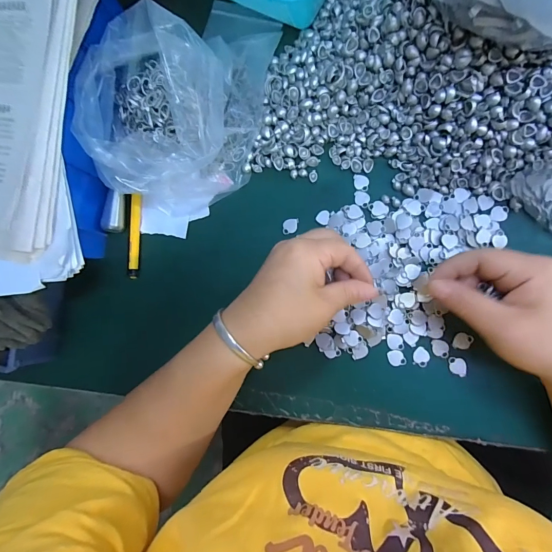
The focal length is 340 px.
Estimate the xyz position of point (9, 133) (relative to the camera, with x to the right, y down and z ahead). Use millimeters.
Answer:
(-196, -105, 261)

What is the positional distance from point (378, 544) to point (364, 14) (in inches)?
15.11

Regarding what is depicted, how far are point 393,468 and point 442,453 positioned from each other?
90mm

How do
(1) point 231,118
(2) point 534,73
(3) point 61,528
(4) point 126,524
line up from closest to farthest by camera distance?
(3) point 61,528 → (4) point 126,524 → (2) point 534,73 → (1) point 231,118

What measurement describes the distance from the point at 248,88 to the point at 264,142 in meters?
0.07

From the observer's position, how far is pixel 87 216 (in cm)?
34.0

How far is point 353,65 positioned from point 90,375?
390 mm

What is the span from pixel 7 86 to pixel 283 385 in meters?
0.32

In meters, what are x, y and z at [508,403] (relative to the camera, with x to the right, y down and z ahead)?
(0.193, 0.106, 0.274)

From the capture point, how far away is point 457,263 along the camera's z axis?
240 mm

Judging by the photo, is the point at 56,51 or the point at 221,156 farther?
the point at 221,156

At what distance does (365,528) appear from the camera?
185 mm

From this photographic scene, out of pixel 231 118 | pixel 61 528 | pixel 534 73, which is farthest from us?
pixel 231 118

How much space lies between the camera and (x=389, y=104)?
0.29 metres

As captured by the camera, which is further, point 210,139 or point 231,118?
point 231,118

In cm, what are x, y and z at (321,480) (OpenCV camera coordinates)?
(2.7, 12.1, 20.1)

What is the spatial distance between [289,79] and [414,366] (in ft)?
0.94

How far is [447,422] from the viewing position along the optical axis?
0.933 ft

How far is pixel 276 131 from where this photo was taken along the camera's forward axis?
1.059 feet

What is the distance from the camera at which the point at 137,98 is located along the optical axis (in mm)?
329

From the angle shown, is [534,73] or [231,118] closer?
[534,73]

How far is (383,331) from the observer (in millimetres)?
298

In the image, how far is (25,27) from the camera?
0.849 feet
